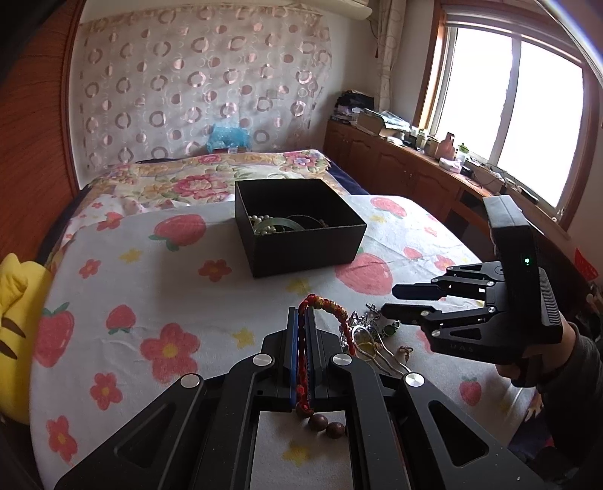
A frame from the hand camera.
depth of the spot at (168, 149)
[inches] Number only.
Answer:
63.9
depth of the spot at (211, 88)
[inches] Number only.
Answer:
57.4
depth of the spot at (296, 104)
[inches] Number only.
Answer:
71.6
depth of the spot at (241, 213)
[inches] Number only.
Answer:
10.3
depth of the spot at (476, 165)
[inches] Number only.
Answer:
47.4
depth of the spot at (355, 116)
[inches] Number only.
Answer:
71.9
